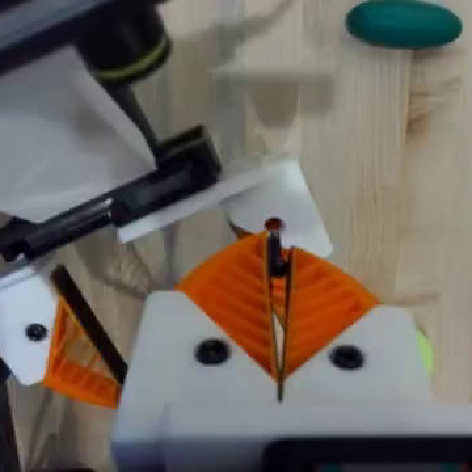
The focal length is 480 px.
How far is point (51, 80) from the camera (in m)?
0.122
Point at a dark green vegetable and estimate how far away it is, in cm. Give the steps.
Location: (393, 24)
Edges: (346, 24), (460, 24)
Apparent span = 460 - 346 = 114 px
Physical span ≈ 8.7 cm
Depth = focal length · physical span / apparent span = 480 · 8.7 / 114 = 36.6 cm
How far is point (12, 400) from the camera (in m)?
0.442
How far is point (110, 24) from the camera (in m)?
0.090
